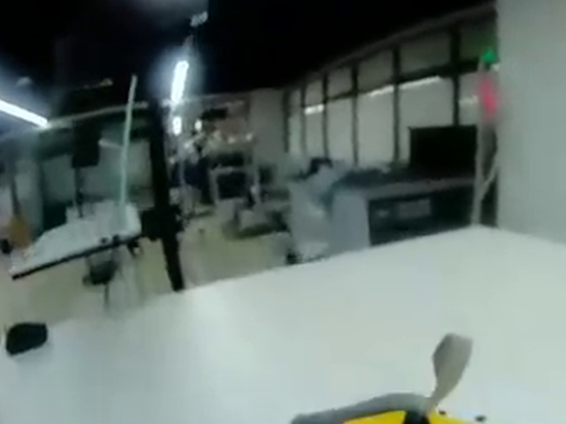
The spot at <524, 302> is how far from the camera? Round it. 0.4 meters, roughly.
Quick one: the spot at <233, 318> nearer the lens than the spot at <384, 150>? Yep
What depth would a depth sensor at the camera report for the spot at <462, 51>? Round it. Looks like 3.1 meters.
Is the spot at <509, 44> nearer than 5 meters to the camera or not? Yep
Would you say the spot at <383, 227> lies more than 5 meters from where the camera is? Nope
